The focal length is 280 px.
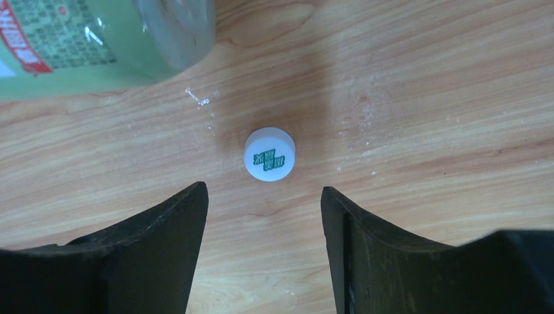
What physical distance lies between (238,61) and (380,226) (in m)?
0.106

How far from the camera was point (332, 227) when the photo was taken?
118 millimetres

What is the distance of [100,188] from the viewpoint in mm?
185

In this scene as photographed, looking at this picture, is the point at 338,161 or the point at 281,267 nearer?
the point at 338,161

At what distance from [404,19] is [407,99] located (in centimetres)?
4.1

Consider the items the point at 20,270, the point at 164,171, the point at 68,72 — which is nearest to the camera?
the point at 20,270

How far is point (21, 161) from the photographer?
17.6cm

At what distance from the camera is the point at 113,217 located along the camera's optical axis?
19.6 centimetres

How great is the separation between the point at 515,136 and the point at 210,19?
0.593ft

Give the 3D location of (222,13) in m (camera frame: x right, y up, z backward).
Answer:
(-0.025, 0.069, -0.136)

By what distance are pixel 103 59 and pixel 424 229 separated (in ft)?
0.685

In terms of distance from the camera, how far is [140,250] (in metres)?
0.076

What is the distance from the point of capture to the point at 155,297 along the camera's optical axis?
86 mm

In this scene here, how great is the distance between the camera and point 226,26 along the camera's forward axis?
13.9cm

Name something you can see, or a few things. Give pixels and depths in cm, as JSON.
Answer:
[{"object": "white cap", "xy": [269, 155], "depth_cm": 15.7}]

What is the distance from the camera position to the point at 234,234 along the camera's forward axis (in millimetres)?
201

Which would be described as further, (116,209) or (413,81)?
(116,209)

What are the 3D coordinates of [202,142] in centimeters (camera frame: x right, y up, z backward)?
(-4.3, 0.8, -16.8)
